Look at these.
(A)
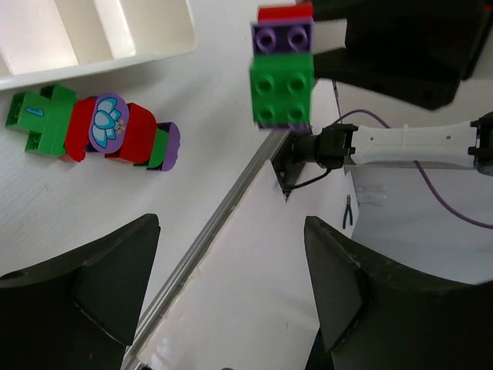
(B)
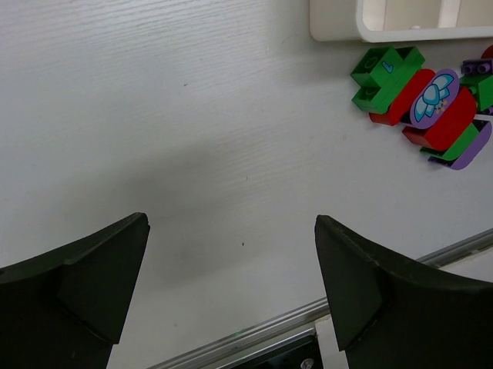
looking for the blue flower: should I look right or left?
right
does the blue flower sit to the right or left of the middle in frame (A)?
left
